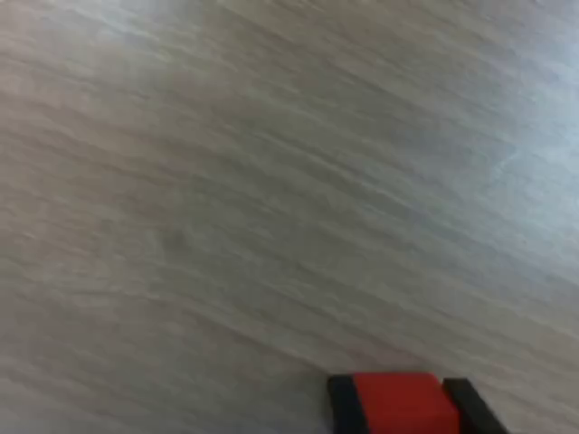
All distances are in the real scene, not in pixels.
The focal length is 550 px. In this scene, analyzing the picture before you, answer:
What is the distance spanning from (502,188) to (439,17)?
53mm

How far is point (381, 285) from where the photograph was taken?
0.16 meters

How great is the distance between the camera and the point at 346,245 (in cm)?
16.2

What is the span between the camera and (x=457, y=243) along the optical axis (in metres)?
0.17

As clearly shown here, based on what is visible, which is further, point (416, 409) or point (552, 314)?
point (552, 314)

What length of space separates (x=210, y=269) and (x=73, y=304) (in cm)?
3.9

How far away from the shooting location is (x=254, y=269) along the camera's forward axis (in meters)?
0.16

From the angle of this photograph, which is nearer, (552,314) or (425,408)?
(425,408)

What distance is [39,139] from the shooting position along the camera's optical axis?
0.15m

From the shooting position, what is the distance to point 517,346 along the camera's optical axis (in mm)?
170

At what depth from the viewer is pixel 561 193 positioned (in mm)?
166

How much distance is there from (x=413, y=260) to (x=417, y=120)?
1.62 inches

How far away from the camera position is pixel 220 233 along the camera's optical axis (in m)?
0.16

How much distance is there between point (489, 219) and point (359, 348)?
0.06 meters

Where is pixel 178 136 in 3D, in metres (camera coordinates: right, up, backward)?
(-0.031, 0.023, -0.154)

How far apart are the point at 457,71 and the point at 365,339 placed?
0.08 metres

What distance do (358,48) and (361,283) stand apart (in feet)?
0.22

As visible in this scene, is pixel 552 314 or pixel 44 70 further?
pixel 552 314

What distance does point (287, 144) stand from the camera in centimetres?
15.7

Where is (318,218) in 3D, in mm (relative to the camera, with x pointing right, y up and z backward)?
(9, 0, -160)

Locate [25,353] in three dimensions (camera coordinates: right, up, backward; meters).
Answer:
(-0.074, -0.038, -0.157)
